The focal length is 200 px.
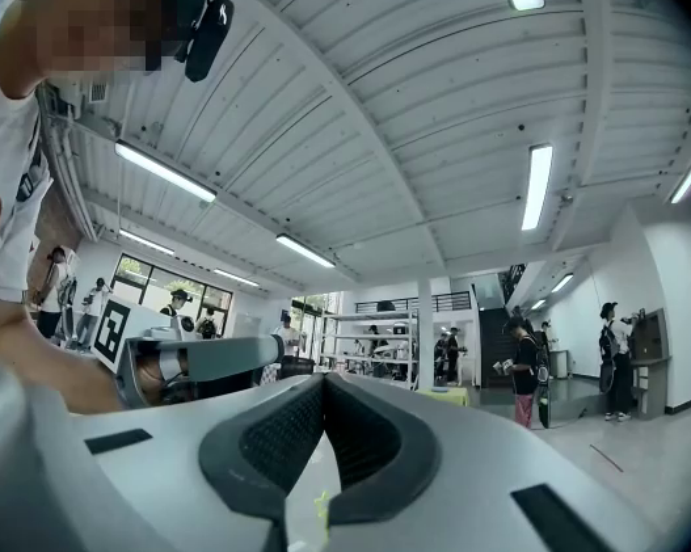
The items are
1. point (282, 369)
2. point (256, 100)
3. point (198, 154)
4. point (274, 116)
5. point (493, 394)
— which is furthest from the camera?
point (493, 394)

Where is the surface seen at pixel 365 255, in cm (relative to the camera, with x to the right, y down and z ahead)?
(37.7, -39.8, 375.0)

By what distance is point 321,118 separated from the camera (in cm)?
144.3

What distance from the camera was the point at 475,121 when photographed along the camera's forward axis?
1.305m

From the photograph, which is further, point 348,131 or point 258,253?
point 258,253

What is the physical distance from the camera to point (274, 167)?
6.322 ft

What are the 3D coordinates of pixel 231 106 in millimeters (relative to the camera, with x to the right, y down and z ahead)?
(-965, -1505, 1250)

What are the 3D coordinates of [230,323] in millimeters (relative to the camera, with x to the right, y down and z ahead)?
(-3230, 1349, 4942)

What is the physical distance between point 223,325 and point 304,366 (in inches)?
152.88

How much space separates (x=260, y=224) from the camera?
2664 mm

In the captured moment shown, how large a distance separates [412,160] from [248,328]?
215.06 inches

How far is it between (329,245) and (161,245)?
11.744ft

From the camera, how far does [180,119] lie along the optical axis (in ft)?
4.078

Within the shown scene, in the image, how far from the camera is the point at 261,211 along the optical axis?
264.5 centimetres

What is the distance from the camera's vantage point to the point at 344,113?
4.588 ft

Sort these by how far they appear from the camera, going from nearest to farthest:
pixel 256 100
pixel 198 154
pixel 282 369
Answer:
pixel 256 100
pixel 198 154
pixel 282 369

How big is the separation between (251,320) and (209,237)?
282.1 cm

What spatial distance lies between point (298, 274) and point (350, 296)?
7.492 feet

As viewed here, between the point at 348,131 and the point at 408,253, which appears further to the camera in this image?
the point at 408,253

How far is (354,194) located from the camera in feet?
7.542

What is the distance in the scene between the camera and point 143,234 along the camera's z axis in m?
2.837

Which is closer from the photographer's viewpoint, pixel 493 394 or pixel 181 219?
pixel 181 219

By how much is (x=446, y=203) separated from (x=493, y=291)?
7.526 m
